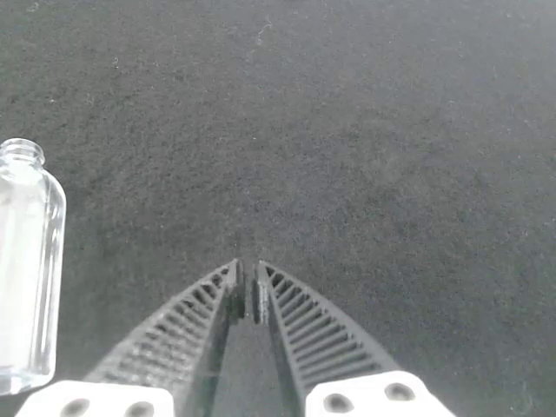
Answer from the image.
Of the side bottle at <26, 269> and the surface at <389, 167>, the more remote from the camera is the surface at <389, 167>.
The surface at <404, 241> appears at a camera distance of 20 cm.
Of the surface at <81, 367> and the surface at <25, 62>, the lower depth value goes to the surface at <81, 367>.
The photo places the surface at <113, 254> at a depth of 19 cm.
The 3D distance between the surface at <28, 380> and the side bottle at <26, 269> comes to 4 cm.
